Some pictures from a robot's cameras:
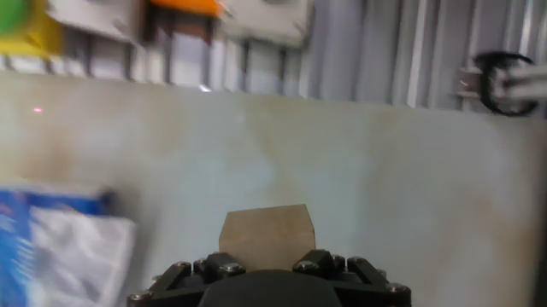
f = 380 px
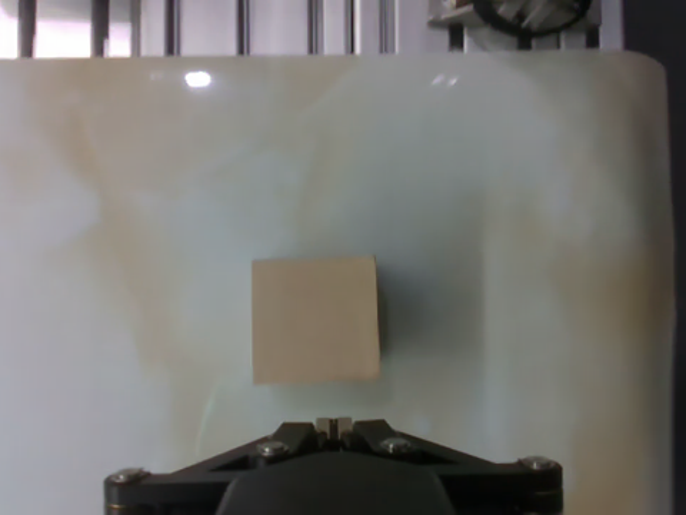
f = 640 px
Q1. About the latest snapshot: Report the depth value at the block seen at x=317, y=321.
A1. 11.8 inches

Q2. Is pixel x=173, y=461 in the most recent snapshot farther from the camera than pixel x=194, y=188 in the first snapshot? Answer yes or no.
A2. no

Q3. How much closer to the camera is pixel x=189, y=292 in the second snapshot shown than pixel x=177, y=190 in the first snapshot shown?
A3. 2.3 inches

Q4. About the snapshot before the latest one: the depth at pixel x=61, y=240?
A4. 14.6 inches

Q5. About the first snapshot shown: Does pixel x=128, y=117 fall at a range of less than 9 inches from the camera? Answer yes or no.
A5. no

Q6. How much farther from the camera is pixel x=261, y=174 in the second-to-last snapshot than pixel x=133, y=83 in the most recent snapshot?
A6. 2.4 inches

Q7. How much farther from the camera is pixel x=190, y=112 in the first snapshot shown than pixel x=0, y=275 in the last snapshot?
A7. 2.3 inches

